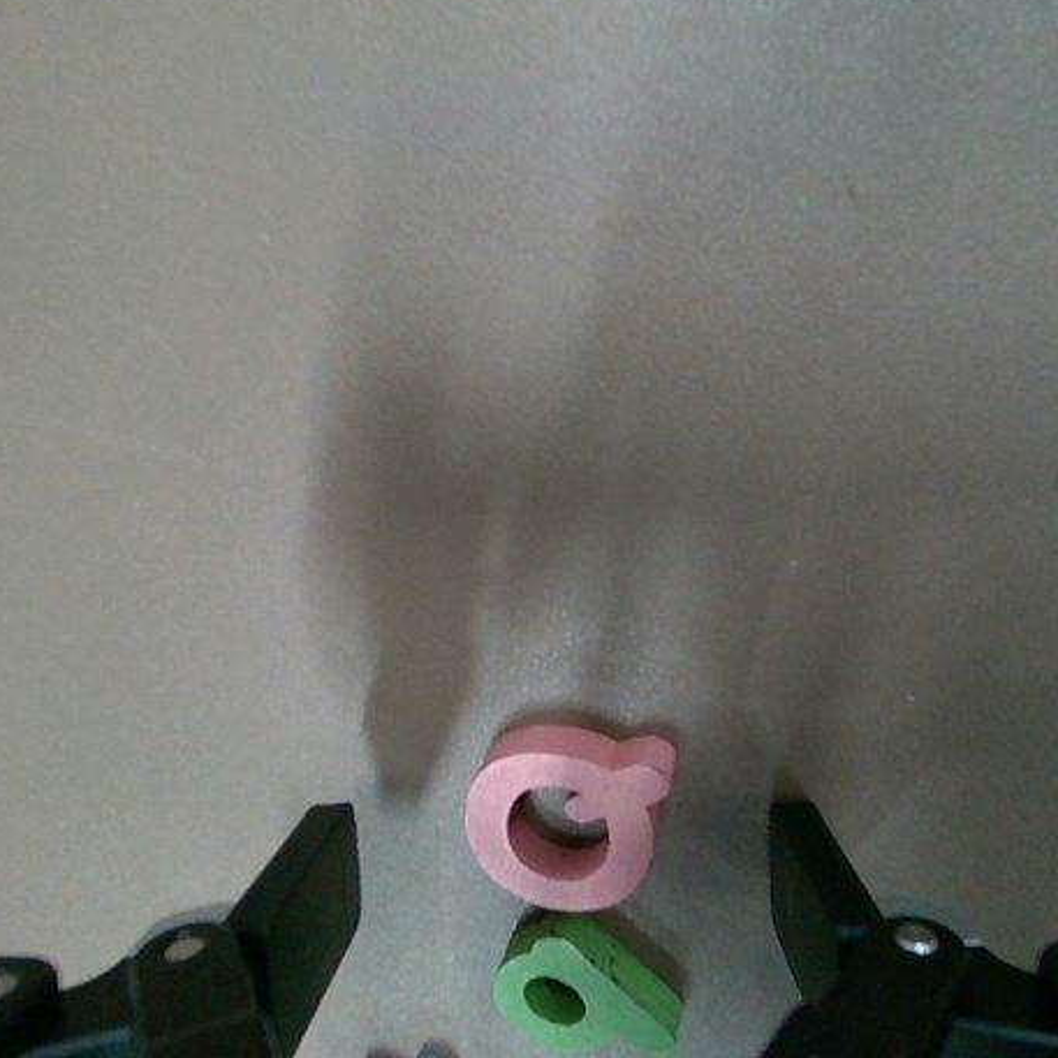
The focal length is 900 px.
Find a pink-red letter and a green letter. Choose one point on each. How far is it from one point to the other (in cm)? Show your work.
Pink-red letter: pixel (566, 816), depth ≈ 15.4 cm
Green letter: pixel (589, 985), depth ≈ 15.6 cm
Offset in the image plane ≈ 3.1 cm
Depth offset = 15.6 - 15.4 = 0.2 cm
Straight-line distance = √(offset in the image plane² + depth offset²) = √(3.1² + 0.2²) = 3.1 cm
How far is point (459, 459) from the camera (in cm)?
13.6
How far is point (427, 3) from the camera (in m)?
0.12
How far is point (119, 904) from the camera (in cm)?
18.5
